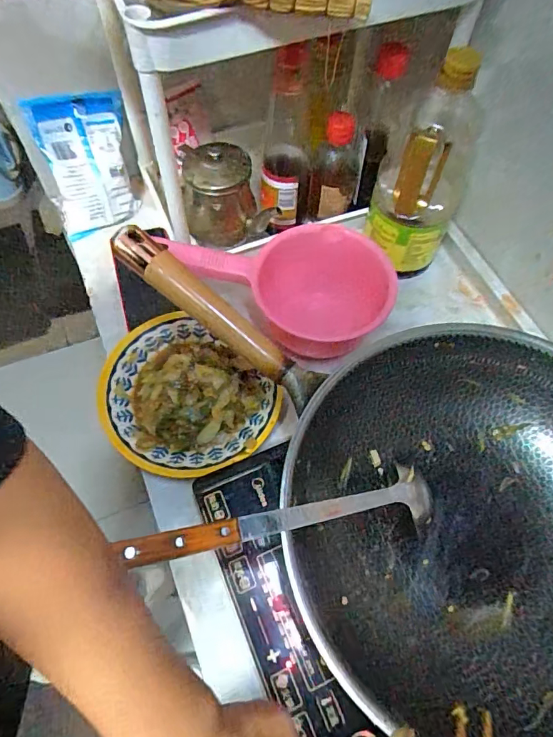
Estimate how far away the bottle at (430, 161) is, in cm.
52.4
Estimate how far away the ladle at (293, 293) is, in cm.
58.3
